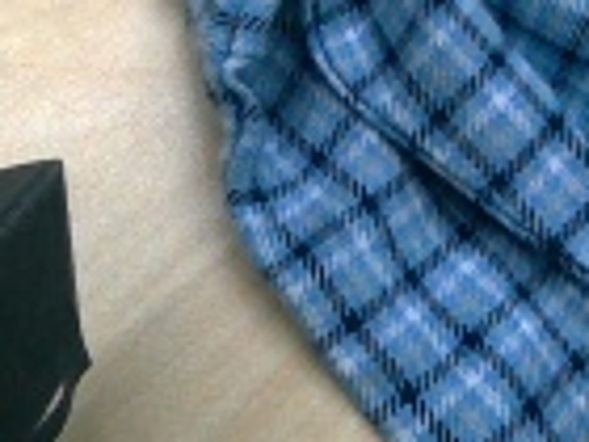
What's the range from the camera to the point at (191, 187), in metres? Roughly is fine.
approximately 0.12 m
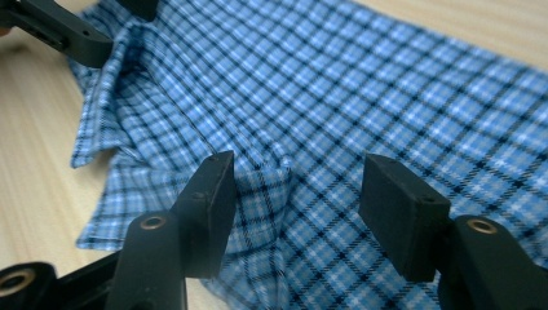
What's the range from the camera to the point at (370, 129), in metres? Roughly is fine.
approximately 0.13 m
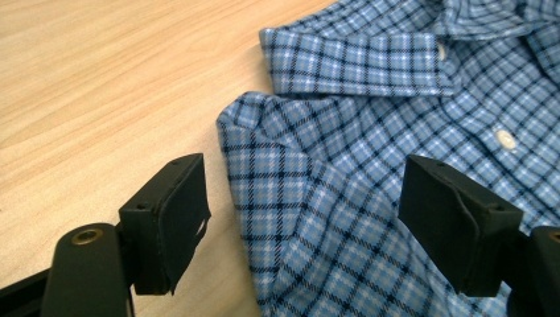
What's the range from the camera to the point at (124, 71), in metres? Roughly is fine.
approximately 0.14 m
